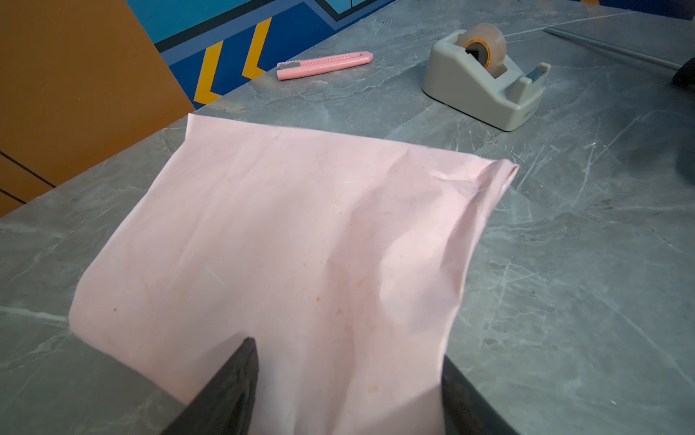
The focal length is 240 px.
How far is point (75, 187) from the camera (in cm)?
29.9
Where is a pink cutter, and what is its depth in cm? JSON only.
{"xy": [295, 68], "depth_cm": 35.4}
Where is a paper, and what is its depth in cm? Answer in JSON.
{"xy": [300, 239], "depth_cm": 12.2}
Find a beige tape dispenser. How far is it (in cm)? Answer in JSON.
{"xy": [474, 79], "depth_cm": 24.7}
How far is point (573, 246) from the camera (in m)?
0.18
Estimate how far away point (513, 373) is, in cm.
14.6
